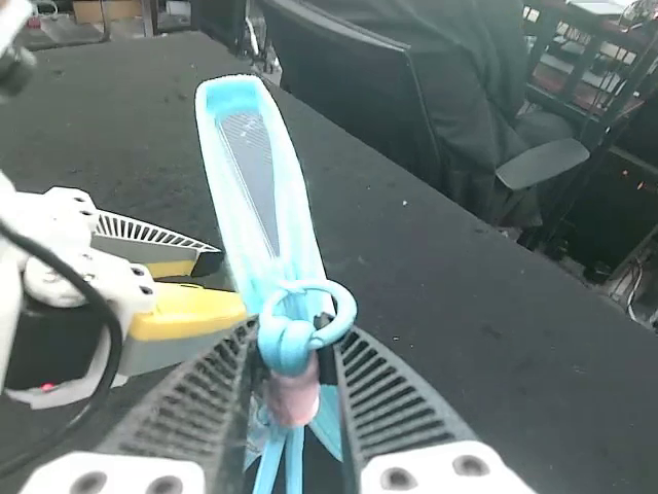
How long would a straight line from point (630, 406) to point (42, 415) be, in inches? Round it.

16 inches

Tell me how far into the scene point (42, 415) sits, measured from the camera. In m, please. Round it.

0.28 metres

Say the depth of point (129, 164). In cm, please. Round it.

44 centimetres

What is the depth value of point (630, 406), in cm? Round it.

36 centimetres

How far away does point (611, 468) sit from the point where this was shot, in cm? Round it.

32 centimetres

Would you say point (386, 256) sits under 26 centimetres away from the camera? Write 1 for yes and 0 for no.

0

